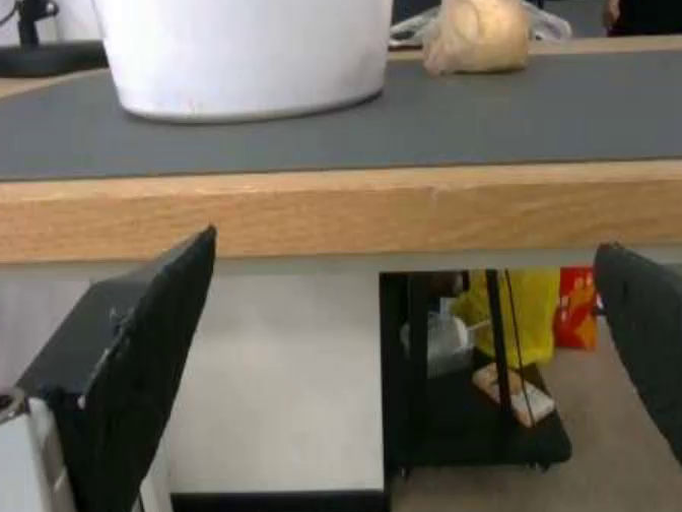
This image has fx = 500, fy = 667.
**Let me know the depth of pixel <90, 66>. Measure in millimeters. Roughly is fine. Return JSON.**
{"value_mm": 682}

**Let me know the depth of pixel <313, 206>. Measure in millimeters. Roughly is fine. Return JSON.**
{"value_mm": 206}

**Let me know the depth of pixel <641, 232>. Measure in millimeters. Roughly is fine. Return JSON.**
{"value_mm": 198}

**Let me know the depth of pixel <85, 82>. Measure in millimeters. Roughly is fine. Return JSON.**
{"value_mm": 540}

